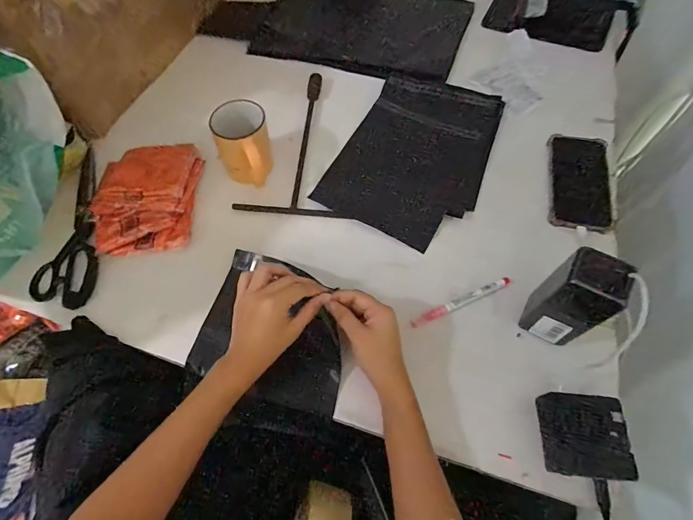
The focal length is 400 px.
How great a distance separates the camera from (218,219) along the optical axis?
1.863 feet

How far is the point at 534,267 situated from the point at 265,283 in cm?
35.1

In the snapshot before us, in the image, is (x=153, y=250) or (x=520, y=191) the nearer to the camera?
(x=153, y=250)

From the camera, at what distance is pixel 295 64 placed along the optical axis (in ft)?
2.56

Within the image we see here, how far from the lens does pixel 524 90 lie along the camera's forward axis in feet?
2.35

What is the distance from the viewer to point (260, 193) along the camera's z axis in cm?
59.8

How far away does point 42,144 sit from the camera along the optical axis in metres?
0.44

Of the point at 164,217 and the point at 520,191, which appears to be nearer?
the point at 164,217

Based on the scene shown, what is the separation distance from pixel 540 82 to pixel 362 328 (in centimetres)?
58.0

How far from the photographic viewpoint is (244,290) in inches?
17.18

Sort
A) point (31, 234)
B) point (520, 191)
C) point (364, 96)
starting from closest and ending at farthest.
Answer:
point (31, 234)
point (520, 191)
point (364, 96)

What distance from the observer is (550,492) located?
0.42 meters

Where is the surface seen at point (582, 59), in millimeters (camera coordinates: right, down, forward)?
(424, -364, 768)

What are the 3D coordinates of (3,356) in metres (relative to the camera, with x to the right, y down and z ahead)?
(-0.688, 0.195, 0.737)

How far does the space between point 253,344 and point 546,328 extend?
12.91 inches

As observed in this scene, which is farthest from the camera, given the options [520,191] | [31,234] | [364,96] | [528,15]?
[528,15]

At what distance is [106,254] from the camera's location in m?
0.53

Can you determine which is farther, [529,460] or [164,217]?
[164,217]

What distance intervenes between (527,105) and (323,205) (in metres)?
0.39

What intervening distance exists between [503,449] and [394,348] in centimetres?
15.9

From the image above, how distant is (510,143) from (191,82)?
0.62m

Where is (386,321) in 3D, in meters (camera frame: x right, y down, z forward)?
(0.043, 0.068, 0.446)

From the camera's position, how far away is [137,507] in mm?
310
